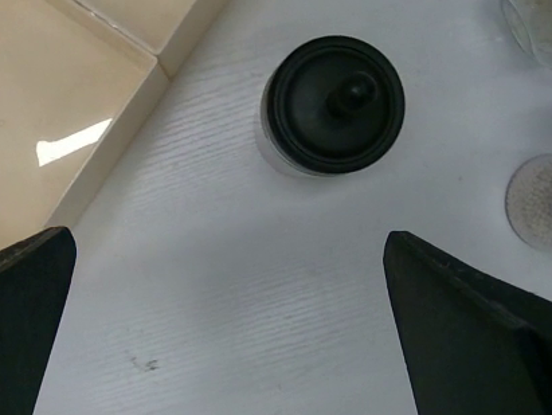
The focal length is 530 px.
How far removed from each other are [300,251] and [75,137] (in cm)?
15.9

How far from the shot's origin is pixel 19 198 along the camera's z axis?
0.32 metres

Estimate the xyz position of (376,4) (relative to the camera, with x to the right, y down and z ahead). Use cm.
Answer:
(6.5, -13.2, 33.7)

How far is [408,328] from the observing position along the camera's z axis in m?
0.13

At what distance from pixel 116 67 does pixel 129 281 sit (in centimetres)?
13.5

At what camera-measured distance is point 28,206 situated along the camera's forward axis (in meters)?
0.32

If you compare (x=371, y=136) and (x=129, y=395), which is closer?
(x=371, y=136)

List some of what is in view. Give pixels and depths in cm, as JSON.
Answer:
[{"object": "black-capped jar", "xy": [335, 104], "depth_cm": 21.1}, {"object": "pale wooden divided tray", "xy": [27, 50], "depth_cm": 31.7}]

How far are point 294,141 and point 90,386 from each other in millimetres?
216

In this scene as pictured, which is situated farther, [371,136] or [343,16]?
[343,16]

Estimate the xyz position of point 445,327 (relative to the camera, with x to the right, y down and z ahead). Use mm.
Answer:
(33, 23, 106)

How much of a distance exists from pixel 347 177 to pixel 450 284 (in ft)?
0.79

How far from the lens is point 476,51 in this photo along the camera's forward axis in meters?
0.34

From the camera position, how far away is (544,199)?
0.31 metres

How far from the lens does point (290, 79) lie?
0.743ft

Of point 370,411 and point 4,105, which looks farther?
point 370,411

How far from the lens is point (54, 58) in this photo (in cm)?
31.8

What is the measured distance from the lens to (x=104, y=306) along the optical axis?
33.1cm
